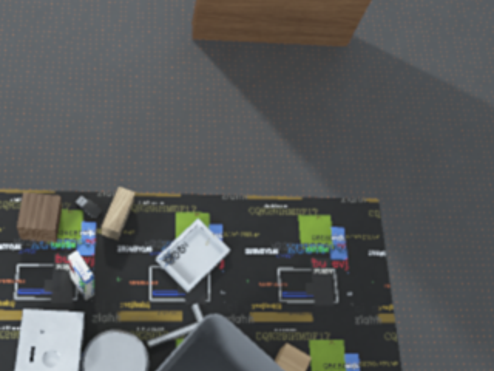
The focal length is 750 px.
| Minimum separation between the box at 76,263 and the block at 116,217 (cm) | 6.3 |
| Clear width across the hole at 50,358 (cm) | 2.1 |
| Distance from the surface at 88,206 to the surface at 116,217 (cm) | 5.2 |
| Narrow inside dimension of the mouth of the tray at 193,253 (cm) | 5.4 |
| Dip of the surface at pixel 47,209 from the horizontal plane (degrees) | 0 |
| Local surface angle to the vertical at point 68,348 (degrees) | 89 |
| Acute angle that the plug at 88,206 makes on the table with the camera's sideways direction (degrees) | 35 |
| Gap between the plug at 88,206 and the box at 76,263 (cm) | 7.8 |
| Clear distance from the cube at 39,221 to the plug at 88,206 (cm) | 2.1 |
